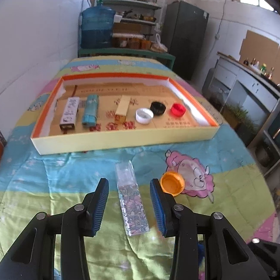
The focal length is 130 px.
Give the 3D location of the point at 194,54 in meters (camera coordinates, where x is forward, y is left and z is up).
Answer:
(1.786, -0.959, 1.474)

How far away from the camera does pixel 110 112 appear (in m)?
0.233

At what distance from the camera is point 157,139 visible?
0.627 ft

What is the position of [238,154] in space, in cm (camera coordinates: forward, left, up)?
(23.0, -21.6, -2.7)

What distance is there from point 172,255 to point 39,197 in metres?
0.160

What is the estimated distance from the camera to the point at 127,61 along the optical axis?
1.899 ft

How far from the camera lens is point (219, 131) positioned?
0.270 meters

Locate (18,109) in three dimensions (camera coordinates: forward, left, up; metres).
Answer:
(0.184, 0.248, 0.069)

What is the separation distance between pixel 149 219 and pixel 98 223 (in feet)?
0.231

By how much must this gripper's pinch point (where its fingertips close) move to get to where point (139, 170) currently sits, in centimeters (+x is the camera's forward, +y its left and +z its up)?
(3.6, -1.0, 0.3)

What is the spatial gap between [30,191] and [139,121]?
0.644 feet

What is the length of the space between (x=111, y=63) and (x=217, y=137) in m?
0.515

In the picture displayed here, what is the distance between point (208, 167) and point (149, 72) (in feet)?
1.416

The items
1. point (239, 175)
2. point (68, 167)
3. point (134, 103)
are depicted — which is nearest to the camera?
point (68, 167)

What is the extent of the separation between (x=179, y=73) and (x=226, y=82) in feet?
3.530

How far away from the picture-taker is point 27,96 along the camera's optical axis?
0.707 ft

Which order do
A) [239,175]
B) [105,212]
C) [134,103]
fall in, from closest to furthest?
[105,212] → [239,175] → [134,103]

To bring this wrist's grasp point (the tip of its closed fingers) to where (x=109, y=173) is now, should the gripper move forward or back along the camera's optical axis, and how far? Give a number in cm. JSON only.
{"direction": "forward", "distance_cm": 2.5}

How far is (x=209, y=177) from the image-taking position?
0.572ft

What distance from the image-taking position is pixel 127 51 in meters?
0.895

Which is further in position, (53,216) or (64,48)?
(64,48)

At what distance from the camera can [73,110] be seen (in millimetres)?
204

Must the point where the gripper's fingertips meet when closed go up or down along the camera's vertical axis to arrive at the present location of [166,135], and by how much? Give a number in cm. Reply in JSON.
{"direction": "up", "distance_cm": 4.9}

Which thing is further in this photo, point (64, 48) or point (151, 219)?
point (64, 48)

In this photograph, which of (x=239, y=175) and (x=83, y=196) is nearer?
(x=83, y=196)

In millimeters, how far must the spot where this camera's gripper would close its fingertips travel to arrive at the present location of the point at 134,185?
8

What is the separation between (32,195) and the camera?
108mm
